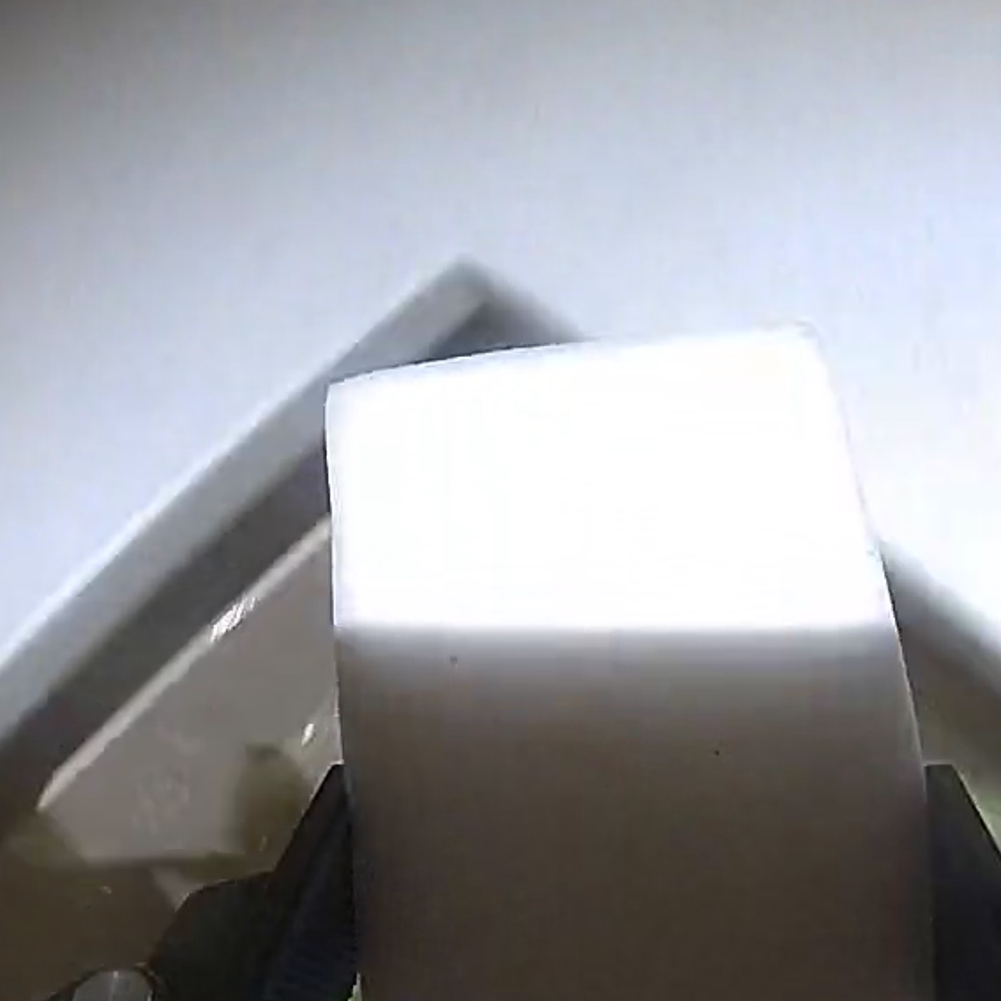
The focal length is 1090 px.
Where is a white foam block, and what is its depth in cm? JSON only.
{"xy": [636, 775], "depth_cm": 10.8}
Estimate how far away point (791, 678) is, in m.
0.112
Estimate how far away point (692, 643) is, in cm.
11.3
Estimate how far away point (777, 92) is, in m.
0.262
